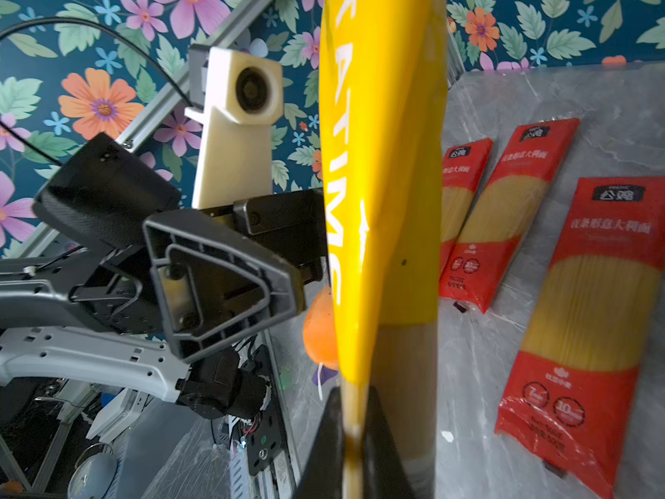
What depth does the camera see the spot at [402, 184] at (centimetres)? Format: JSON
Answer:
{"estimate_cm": 6.3}
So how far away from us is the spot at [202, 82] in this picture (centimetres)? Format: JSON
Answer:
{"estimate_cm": 15.3}
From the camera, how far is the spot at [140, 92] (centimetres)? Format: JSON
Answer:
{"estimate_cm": 52.9}
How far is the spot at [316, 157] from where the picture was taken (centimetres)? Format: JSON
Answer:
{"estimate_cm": 69.4}
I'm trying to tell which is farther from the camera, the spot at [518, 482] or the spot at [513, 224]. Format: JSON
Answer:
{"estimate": "spot at [513, 224]"}
